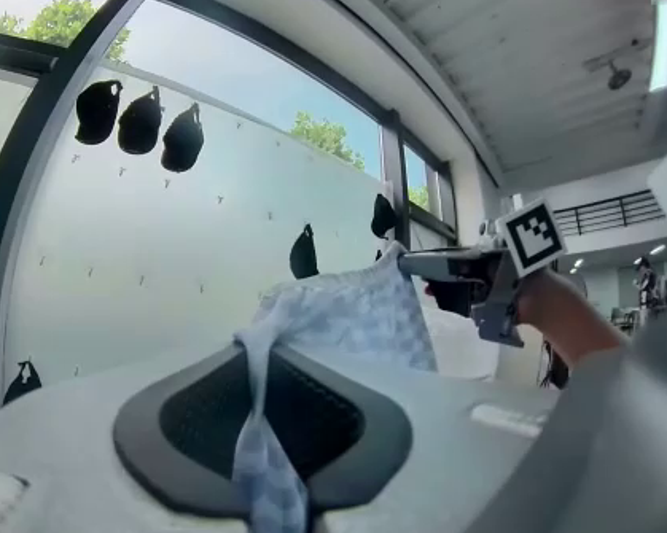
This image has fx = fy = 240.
Depth-wise, which is further back, point column 253, row 67 or point column 110, row 172? point column 253, row 67
What's the distance to point column 210, row 279 from the camera position (millimetres)? around 728 mm
Point column 175, row 190 or point column 136, row 207: which one is farther away from the camera? point column 175, row 190
